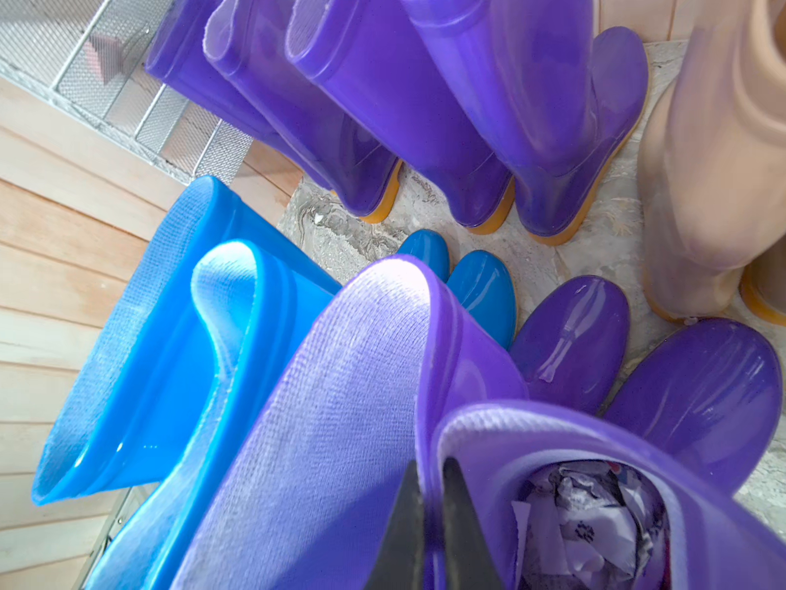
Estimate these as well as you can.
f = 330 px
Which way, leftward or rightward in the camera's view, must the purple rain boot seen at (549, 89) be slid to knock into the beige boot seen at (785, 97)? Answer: rightward
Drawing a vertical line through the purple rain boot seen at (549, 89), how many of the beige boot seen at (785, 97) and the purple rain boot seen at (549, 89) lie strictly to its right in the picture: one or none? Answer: one
